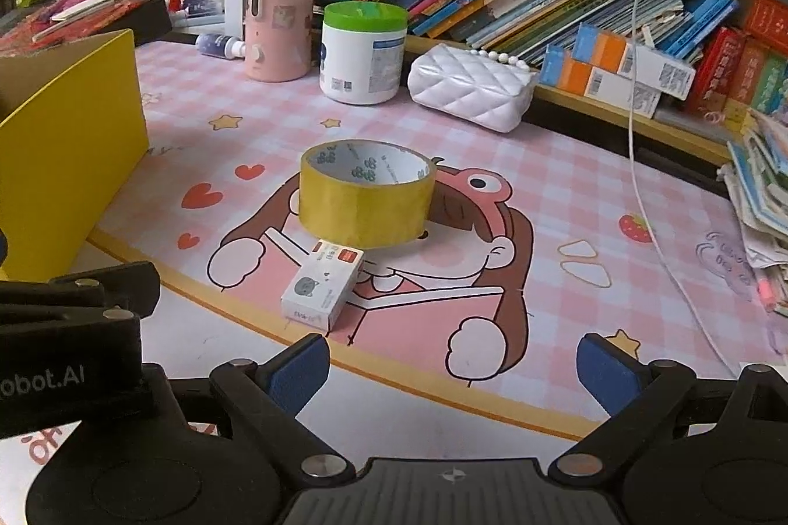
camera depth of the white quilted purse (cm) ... 41.7
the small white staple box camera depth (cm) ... 23.2
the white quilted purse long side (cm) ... 12.9
